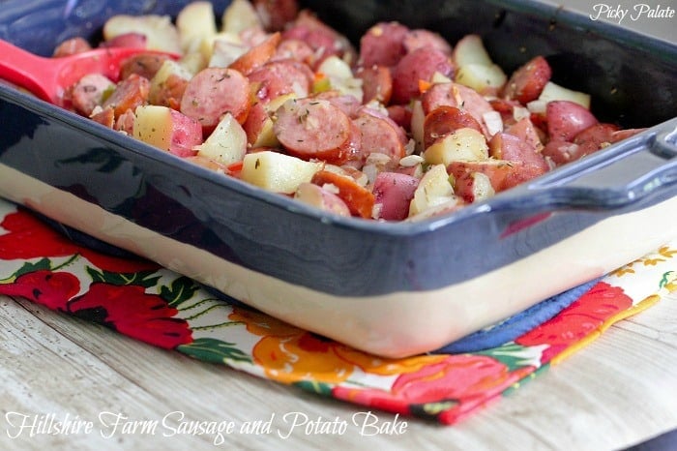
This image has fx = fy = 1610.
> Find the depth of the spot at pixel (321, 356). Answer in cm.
65.2 cm
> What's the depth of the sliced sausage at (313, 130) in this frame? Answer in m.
0.720 m
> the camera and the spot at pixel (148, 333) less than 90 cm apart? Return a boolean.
true
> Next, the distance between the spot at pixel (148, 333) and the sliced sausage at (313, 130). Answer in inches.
4.8 in
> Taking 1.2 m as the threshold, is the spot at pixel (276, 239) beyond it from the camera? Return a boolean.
false
